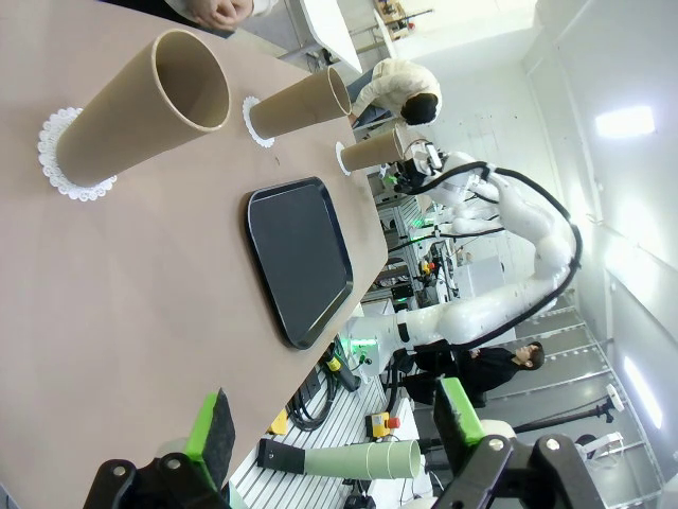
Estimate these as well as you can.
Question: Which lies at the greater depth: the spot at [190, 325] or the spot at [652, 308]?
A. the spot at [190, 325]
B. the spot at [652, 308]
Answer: B. the spot at [652, 308]

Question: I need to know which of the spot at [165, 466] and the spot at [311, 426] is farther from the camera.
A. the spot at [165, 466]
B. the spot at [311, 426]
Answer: B. the spot at [311, 426]

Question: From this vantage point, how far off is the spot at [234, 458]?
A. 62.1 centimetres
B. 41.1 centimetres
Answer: B. 41.1 centimetres

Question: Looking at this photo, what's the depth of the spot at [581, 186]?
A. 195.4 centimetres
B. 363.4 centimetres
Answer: B. 363.4 centimetres

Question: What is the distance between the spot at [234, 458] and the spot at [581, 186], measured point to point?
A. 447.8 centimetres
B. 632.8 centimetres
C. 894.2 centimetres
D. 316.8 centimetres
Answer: A. 447.8 centimetres

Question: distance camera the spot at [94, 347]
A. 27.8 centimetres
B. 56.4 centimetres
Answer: A. 27.8 centimetres

